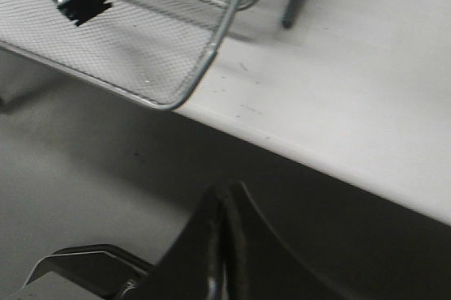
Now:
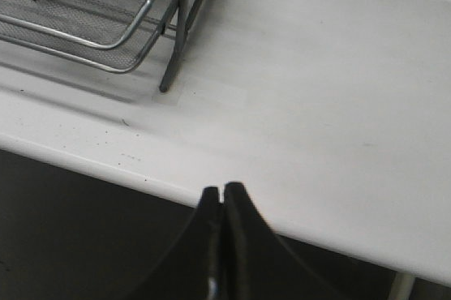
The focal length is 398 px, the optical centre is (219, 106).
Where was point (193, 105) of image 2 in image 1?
[323, 44]
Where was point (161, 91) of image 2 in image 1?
[285, 26]
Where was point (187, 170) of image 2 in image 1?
[315, 128]
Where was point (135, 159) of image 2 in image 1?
[255, 111]
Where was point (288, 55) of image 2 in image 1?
out of view
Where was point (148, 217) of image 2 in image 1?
hidden
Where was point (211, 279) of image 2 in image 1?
on the gripper
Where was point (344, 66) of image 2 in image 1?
out of view
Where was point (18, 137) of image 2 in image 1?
[133, 82]
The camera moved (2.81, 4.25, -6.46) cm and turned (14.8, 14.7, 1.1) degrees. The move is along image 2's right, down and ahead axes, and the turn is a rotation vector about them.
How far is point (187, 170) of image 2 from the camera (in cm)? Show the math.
Match in image 1: (315, 128)
Lens distortion: small
With the camera's turn undone = (315, 128) rotated by (-14.8, -14.7, -1.1) degrees = (214, 232)
Disparity in y = 232 - 170 = 62 px
Pixels from centre = 232 - 106 = 126 px
Depth = (focal length * move down - pixels from centre * move ahead) / disparity = (398 * 4.25 - 126 * (-6.46)) / 62 = (1691.5 - (-813.96)) / 62 = 2505.46 / 62 = 40.4 cm
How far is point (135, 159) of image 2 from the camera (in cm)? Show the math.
Match in image 1: (255, 111)
Lens distortion: small
With the camera's turn undone = (255, 111) rotated by (-14.8, -14.7, -1.1) degrees = (152, 218)
Disparity in y = 218 - 159 = 59 px
Pixels from centre = 218 - 106 = 112 px
Depth = (focal length * move down - pixels from centre * move ahead) / disparity = (398 * 4.25 - 112 * (-6.46)) / 59 = (1691.5 - (-723.52)) / 59 = 2415.02 / 59 = 40.9 cm
